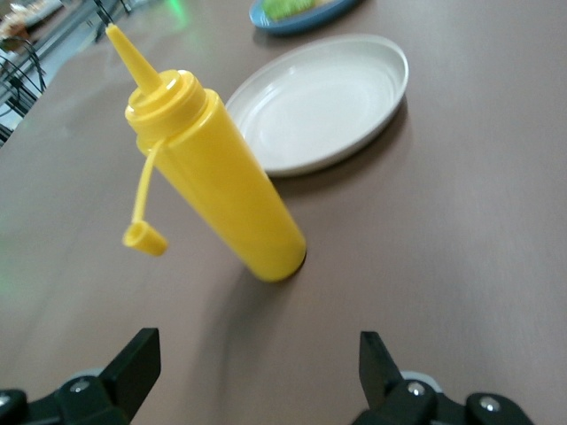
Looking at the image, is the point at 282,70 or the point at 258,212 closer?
the point at 258,212

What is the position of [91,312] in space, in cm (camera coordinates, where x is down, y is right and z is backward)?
(9.0, -17.7, -31.1)

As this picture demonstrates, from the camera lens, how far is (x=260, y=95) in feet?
1.31

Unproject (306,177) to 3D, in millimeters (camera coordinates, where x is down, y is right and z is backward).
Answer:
(-32, 18, -305)

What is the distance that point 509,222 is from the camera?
0.21 meters

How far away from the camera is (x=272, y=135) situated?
0.35 meters

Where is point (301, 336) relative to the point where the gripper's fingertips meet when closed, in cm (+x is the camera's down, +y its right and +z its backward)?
(1.9, 2.1, -5.7)

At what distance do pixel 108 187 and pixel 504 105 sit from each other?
0.44 meters

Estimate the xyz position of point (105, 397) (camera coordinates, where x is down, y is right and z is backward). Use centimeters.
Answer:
(5.5, -5.4, -10.2)

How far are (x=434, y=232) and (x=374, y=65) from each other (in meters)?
0.20

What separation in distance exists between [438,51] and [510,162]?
0.16m

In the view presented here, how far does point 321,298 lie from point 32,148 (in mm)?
665

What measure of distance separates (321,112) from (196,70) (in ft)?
0.99

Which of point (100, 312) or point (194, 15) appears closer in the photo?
point (100, 312)

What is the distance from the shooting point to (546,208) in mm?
208

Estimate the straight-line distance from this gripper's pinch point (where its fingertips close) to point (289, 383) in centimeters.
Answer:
6.1

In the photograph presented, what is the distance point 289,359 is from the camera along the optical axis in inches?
8.46

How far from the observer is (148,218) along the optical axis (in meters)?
0.36

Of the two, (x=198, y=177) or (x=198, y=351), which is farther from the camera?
(x=198, y=351)

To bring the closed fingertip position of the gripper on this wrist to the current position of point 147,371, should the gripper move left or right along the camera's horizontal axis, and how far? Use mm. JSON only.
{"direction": "left", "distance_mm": 44}

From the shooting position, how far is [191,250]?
308 mm

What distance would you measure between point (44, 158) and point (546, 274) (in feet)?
2.27

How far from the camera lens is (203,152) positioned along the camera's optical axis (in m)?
0.16

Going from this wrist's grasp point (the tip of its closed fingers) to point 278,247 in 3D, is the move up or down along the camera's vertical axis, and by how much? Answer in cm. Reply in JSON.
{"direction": "up", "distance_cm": 3.7}

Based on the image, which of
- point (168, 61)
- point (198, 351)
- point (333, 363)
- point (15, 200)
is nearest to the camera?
point (333, 363)

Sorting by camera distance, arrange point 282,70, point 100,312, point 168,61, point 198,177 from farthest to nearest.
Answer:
point 168,61 → point 282,70 → point 100,312 → point 198,177

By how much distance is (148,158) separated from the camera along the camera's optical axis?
0.14 metres
